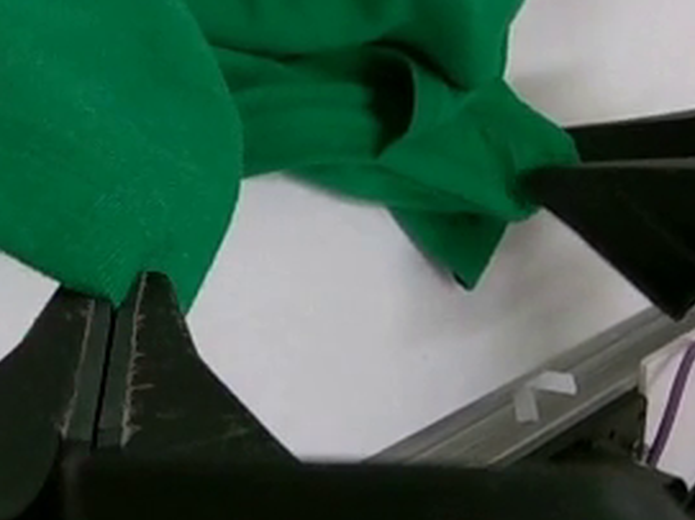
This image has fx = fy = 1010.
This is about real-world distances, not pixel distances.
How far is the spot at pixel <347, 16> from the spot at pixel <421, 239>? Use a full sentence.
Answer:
The spot at pixel <347, 16> and the spot at pixel <421, 239> are 14.9 cm apart.
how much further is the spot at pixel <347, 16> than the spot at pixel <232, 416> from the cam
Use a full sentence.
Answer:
The spot at pixel <347, 16> sits deeper in the scene than the spot at pixel <232, 416>, by 28.6 cm.
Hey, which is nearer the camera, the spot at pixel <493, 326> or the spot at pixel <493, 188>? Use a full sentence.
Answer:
In the comparison between the spot at pixel <493, 326> and the spot at pixel <493, 188>, the closer to the camera is the spot at pixel <493, 188>.
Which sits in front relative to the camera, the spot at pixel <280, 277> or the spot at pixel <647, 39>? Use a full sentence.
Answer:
Between the spot at pixel <280, 277> and the spot at pixel <647, 39>, the one closer to the camera is the spot at pixel <280, 277>.
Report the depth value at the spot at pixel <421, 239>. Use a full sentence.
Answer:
The camera's distance to the spot at pixel <421, 239> comes out to 49.8 cm.
